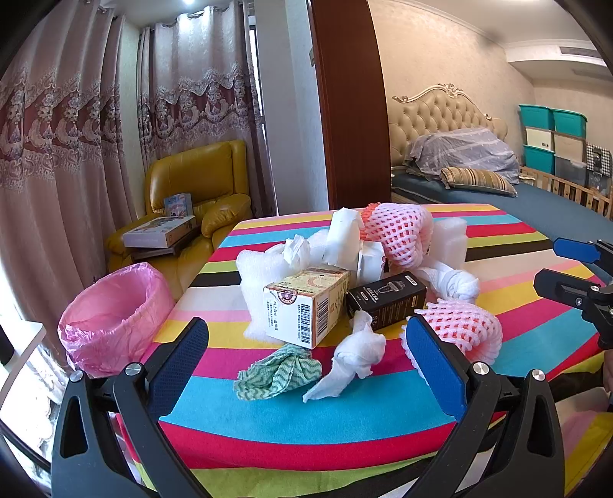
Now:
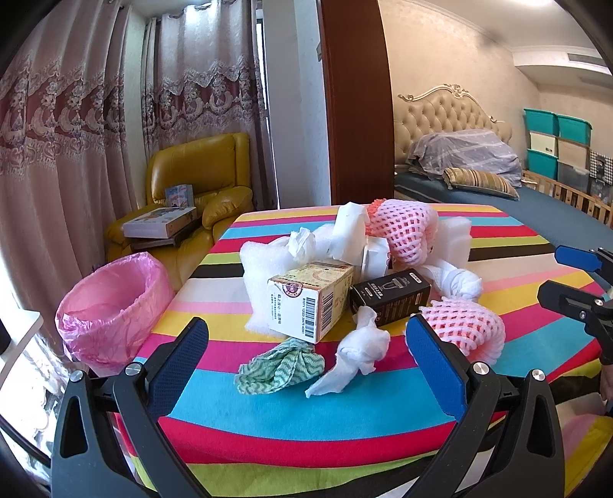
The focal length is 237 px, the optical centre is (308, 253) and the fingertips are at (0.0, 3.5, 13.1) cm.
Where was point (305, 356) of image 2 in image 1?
[302, 362]
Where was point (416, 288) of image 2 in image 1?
[412, 291]
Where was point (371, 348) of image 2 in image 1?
[367, 352]
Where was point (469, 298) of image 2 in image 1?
[466, 299]
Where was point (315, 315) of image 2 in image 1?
[311, 321]
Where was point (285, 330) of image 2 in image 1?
[282, 337]
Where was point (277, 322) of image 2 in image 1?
[274, 329]
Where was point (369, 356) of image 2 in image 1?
[365, 360]
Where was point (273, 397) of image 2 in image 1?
[271, 402]
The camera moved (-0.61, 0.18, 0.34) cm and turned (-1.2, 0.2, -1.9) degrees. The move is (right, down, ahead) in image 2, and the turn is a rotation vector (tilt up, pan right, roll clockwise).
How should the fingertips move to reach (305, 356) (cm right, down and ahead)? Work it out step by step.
Same point in image 1: (302, 362)
Lens distortion: small
Without the rotation = (302, 362) rotated by (1.2, -0.2, 1.9) degrees = (298, 356)
Shift in x = 298 - 305 = -7 px, too small to triangulate
Depth by eye ≈ 18.0 cm
Right of the camera ≈ -0.2 cm
Down from the camera ≈ 8.4 cm
Offset = (right, down, depth) - fingertips = (-0.2, 8.4, 18.0) - (0.0, 3.5, 13.1) = (-0.2, 4.9, 4.9) cm
Would closing now pinch that exact spot? no
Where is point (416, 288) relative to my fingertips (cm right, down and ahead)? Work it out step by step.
Same point in image 1: (412, 291)
Lens distortion: small
Without the rotation = (412, 291) rotated by (1.2, -0.2, 1.9) degrees = (409, 289)
Shift in x = 409 - 416 = -7 px, too small to triangulate
Depth by eye ≈ 23.3 cm
Right of the camera ≈ 11.5 cm
Down from the camera ≈ 3.7 cm
Offset = (right, down, depth) - fingertips = (11.5, 3.7, 23.3) - (0.0, 3.5, 13.1) = (11.5, 0.2, 10.2) cm
Would closing now pinch that exact spot? no
